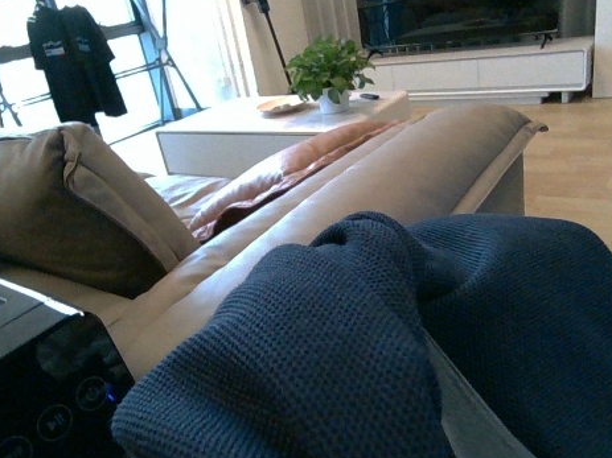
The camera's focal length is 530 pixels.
Operator: is point 294,325 behind point 551,362 depth-wise
Robot: no
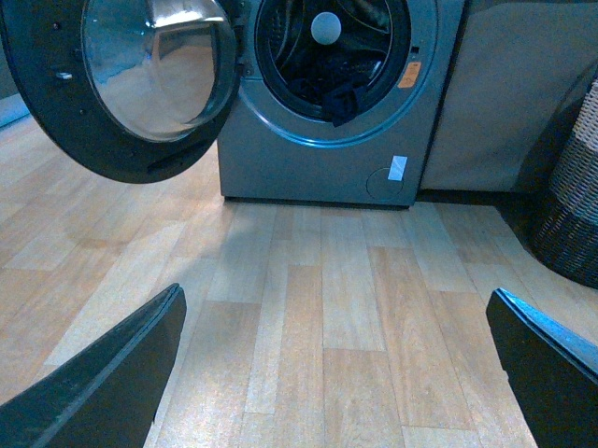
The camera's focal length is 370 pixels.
Operator: is point 522,259 behind point 195,287 depth-wise
Robot: yes
